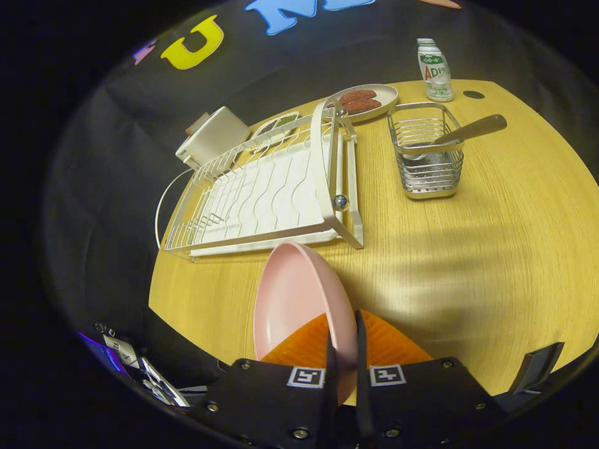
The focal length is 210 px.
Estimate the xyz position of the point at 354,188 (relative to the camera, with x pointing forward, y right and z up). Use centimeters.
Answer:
(26.3, 7.1, 5.5)

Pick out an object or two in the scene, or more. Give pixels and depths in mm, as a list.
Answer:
- wood-grain counter [505,249]: 129 mm

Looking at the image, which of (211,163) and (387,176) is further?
(211,163)

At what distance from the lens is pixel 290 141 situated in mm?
457

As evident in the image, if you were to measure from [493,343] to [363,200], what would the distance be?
0.829 feet

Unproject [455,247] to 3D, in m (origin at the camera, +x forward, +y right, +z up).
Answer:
(0.165, 0.156, -0.026)

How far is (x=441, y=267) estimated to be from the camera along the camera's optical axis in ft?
0.534

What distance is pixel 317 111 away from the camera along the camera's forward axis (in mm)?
202

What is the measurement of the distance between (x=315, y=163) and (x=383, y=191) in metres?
0.128

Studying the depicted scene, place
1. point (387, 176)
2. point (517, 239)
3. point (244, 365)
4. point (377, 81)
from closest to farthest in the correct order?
point (244, 365), point (517, 239), point (387, 176), point (377, 81)

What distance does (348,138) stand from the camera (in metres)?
0.345

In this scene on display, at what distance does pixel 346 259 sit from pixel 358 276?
3.0 centimetres

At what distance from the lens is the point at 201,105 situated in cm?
62.5

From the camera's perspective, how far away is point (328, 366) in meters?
0.071

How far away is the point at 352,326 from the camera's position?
0.101 metres

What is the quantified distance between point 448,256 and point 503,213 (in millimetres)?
96

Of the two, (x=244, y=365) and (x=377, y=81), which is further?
(x=377, y=81)

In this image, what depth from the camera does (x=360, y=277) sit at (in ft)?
0.682
